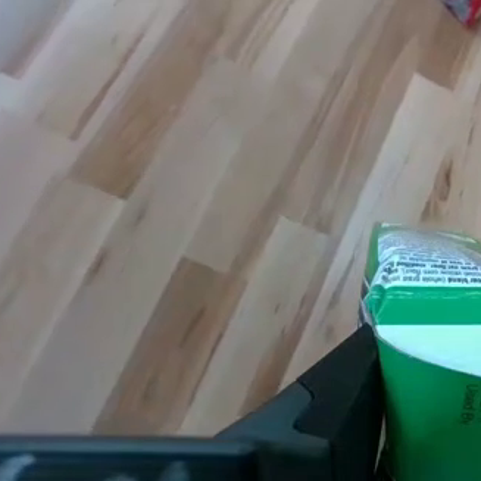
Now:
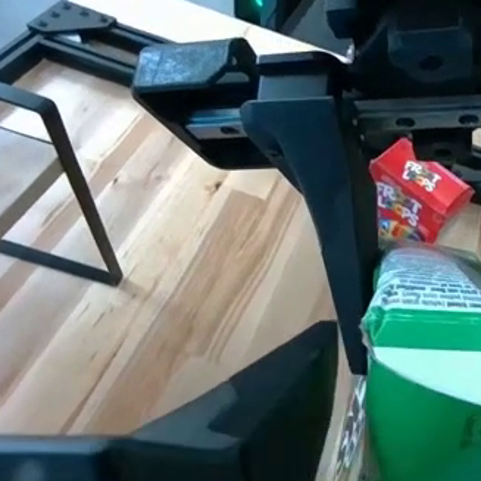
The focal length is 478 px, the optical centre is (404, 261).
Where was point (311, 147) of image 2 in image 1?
moved
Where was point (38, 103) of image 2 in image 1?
out of view
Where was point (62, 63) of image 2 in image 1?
out of view
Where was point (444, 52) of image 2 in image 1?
moved
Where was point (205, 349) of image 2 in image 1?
[236, 50]
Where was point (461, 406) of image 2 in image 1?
moved
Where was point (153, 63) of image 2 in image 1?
out of view
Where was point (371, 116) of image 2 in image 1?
moved
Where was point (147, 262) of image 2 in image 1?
out of view
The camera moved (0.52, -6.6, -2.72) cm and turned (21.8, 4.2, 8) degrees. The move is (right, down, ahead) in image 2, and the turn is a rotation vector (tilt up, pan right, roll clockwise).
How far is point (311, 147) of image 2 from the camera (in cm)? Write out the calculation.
In image 1: it moved, so can't triangulate
Depth ~ 13.3 cm
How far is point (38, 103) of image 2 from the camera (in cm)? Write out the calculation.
In image 1: out of view, so can't triangulate
Depth ~ 24.1 cm
